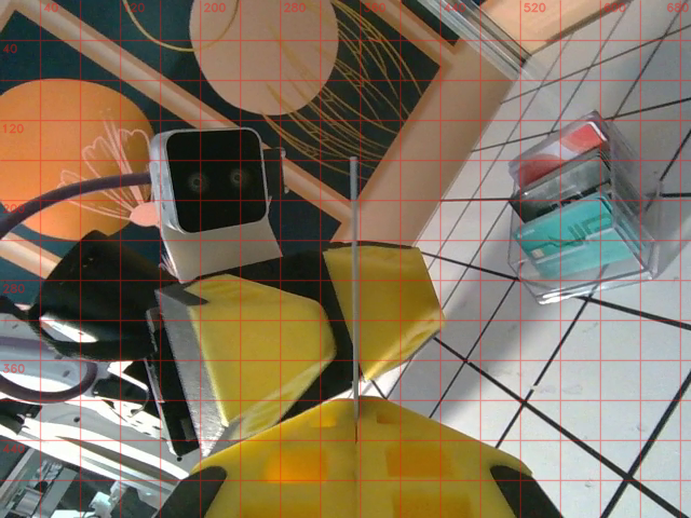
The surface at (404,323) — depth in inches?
5.5 inches.
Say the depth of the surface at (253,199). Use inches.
7.7 inches.
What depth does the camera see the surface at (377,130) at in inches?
31.0 inches.
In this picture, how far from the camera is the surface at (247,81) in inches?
28.8 inches.
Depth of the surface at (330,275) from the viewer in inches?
6.6 inches.
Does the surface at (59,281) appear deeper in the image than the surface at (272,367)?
Yes.
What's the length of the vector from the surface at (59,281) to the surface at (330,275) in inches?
5.6 inches.
